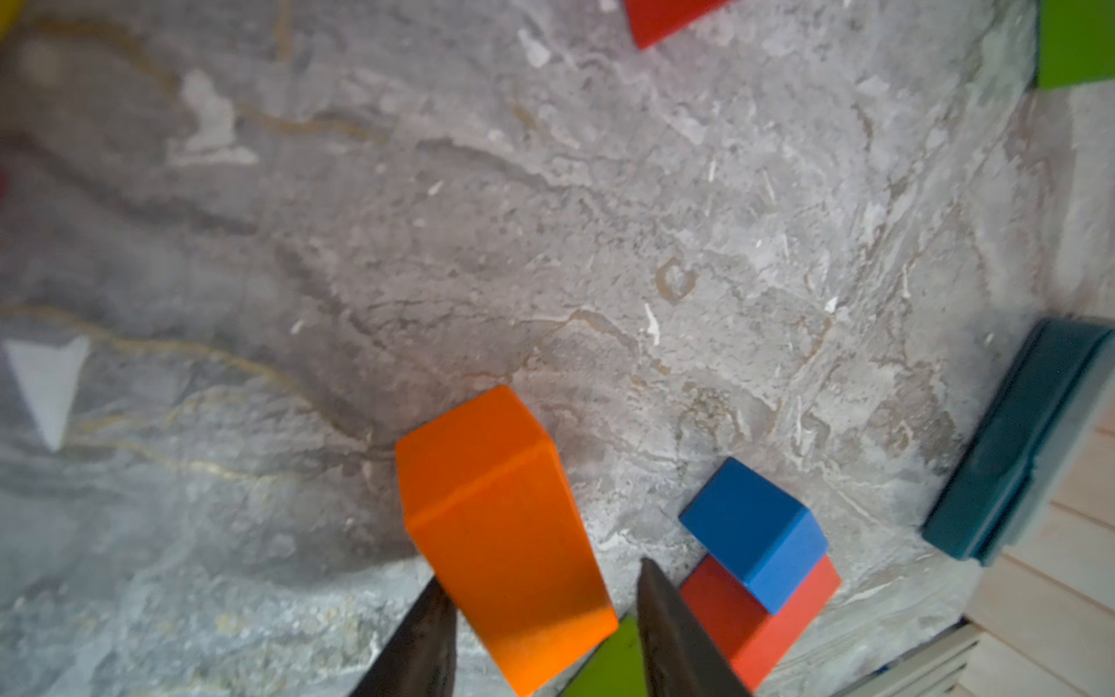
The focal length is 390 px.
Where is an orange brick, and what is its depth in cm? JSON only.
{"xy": [489, 509], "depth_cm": 7.1}
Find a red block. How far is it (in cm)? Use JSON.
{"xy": [752, 635], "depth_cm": 13.3}
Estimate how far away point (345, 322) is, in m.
0.078
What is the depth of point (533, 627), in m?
0.083
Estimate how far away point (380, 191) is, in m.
0.074
